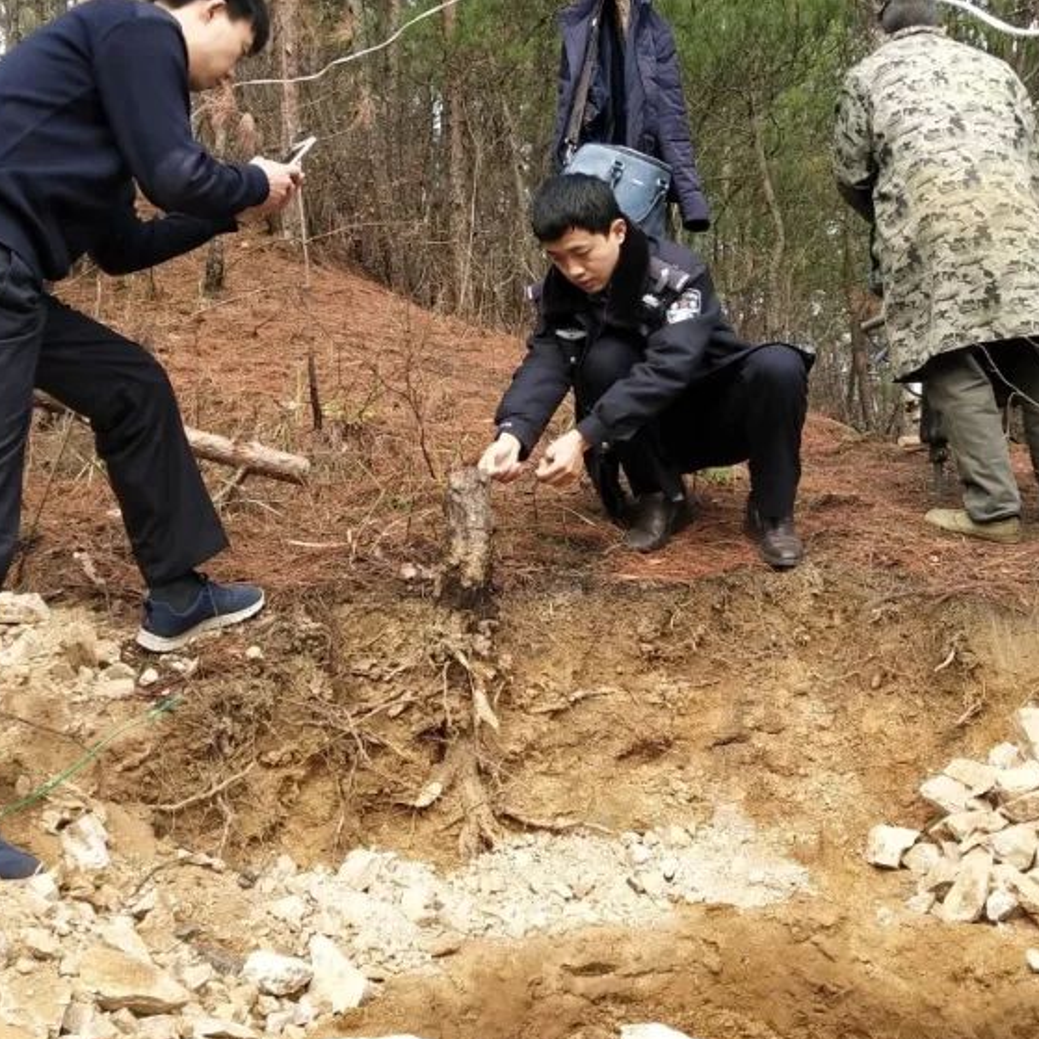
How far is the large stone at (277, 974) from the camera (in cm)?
246.9
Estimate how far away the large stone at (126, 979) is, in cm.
216.4
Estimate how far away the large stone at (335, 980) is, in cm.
250.7
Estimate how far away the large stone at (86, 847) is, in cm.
260.9
